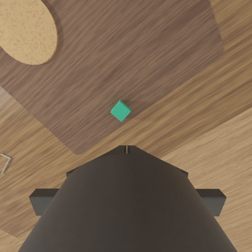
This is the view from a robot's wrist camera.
- Which has the larger depth value, the point at (232, 29) or the hex key at (7, 162)?
1: the point at (232, 29)
2: the hex key at (7, 162)
- 2
- Based on this photo, what's the distance between the hex key at (7, 162) and the coaster at (28, 31)?
1: 28.1 cm
2: 41.1 cm
- 1
- Find the distance between the cube at (120, 110) and the point at (84, 87).
1: 8.5 cm
2: 5.4 cm
- 1
- How far is it from the point at (232, 29) over to the point at (3, 153)?
1: 15.6 cm
2: 52.8 cm
3: 8.5 cm
4: 28.7 cm
- 2
